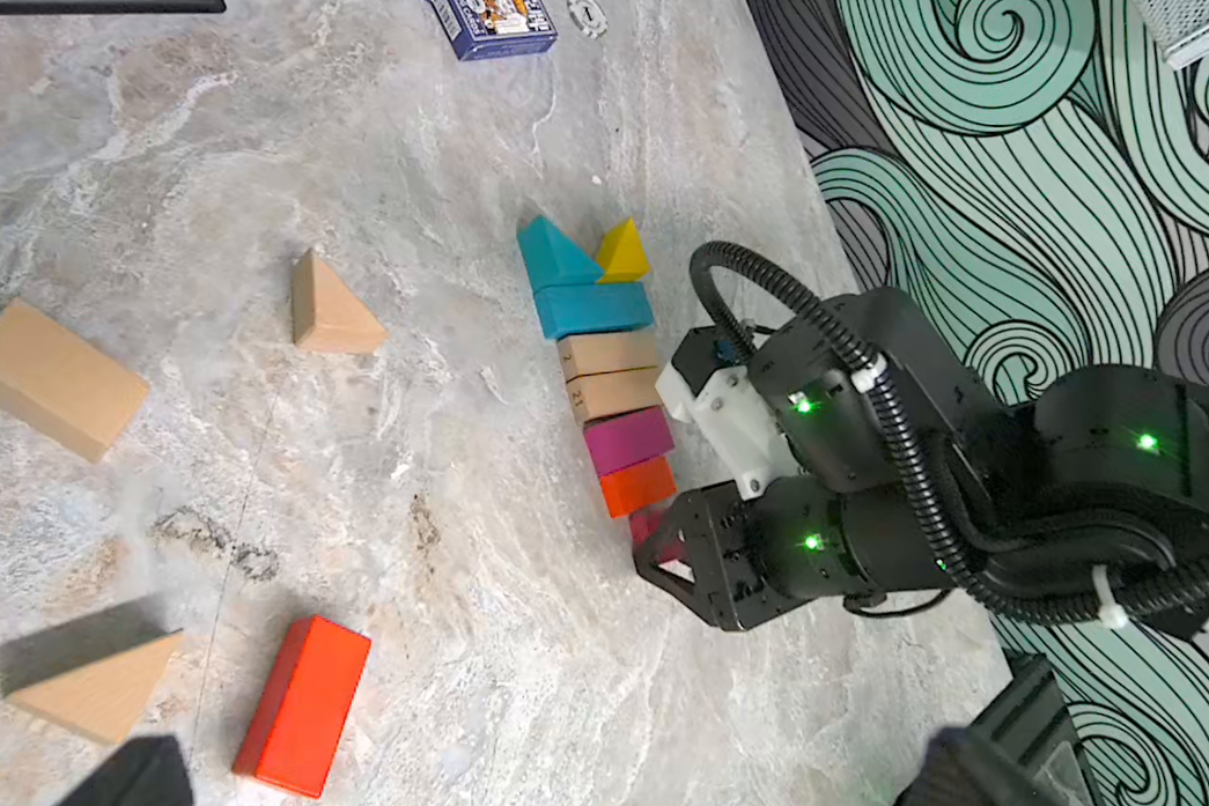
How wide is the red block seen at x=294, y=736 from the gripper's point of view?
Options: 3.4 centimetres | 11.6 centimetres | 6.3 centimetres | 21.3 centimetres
3.4 centimetres
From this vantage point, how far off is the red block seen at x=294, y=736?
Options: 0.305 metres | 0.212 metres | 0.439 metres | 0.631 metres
0.305 metres
